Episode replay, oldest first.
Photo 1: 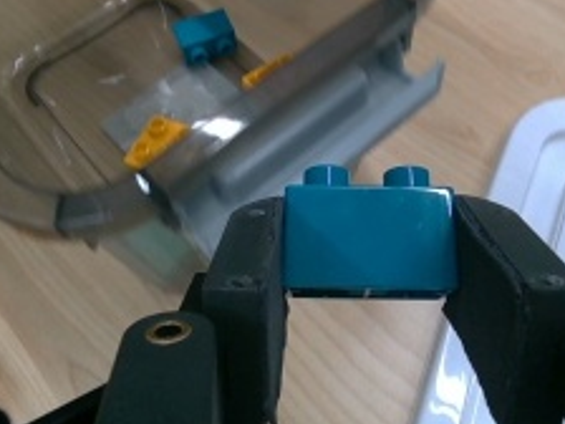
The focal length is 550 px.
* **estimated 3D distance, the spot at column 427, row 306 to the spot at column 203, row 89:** 17.2 cm
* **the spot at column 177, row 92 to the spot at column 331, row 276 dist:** 24.4 cm
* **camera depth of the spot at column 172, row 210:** 14.9 cm
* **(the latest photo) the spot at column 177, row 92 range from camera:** 31.5 cm
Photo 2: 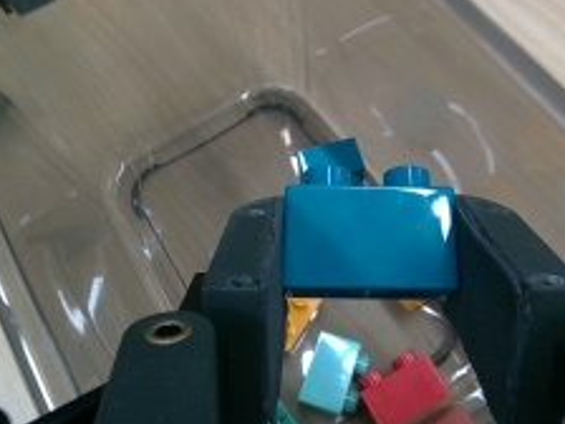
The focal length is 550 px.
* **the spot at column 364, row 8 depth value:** 22.0 cm
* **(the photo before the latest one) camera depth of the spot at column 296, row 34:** 33.0 cm
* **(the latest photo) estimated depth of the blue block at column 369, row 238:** 9.6 cm
